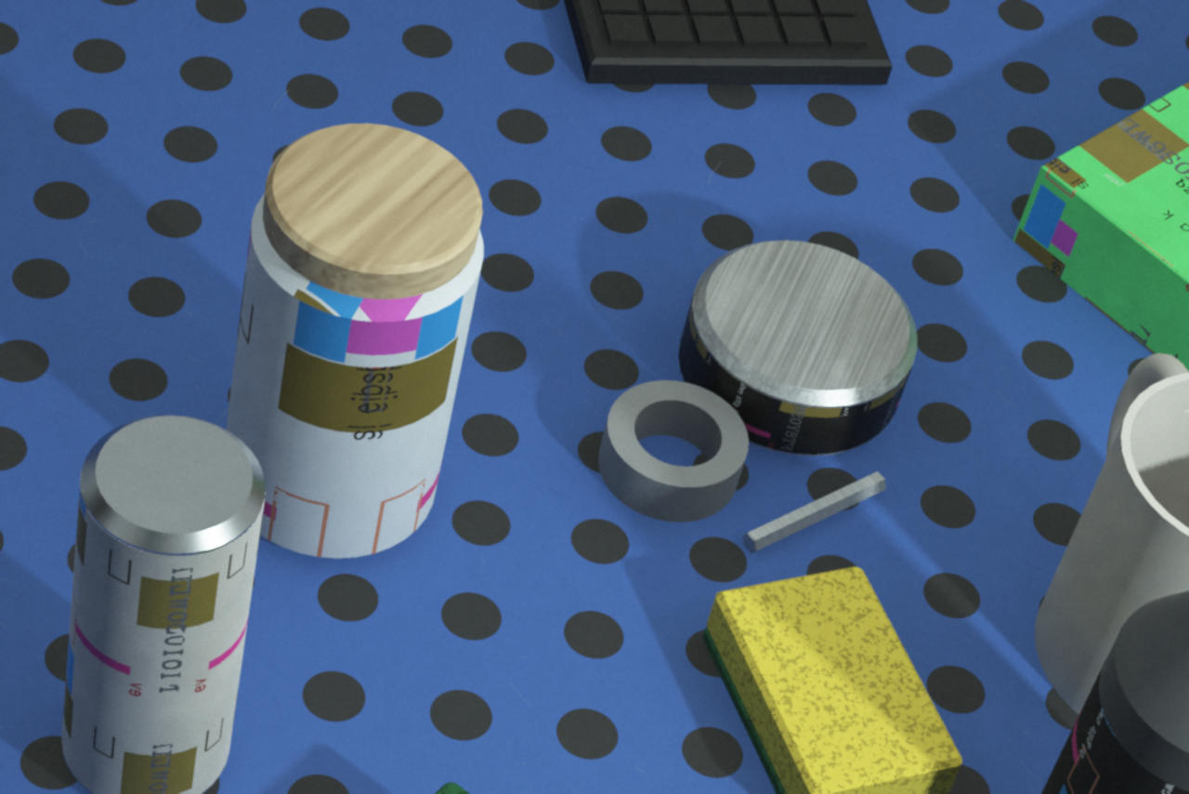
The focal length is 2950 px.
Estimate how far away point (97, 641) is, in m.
0.872
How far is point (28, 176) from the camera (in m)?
1.114
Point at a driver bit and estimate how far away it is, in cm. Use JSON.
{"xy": [814, 512], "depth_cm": 105.6}
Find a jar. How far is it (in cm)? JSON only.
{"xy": [354, 334], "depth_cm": 92.5}
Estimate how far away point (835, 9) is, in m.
1.241
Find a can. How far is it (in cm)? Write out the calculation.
Pixel: (160, 605)
Edges: (71, 600), (248, 612)
Apparent span = sqrt((248 - 71)^2 + (612 - 600)^2) = 177 px
Physical span ≈ 5.2 cm
Distance = focal length * physical span / apparent span = 2950 * 5.2 / 177 = 86.7 cm
